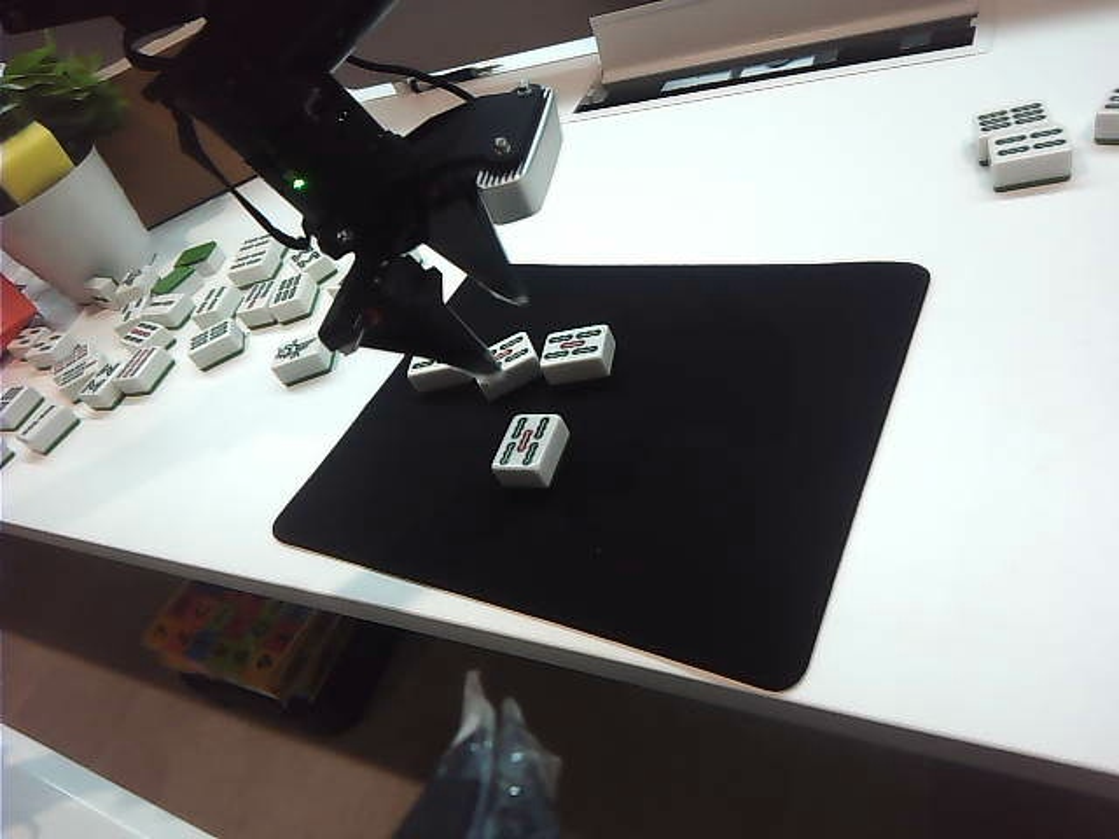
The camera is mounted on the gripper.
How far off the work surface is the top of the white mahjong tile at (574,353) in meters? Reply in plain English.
It reaches 0.024 m.
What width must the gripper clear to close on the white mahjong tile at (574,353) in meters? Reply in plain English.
About 0.049 m, judging by the image.
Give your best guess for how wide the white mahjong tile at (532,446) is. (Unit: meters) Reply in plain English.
It measures about 0.037 m.
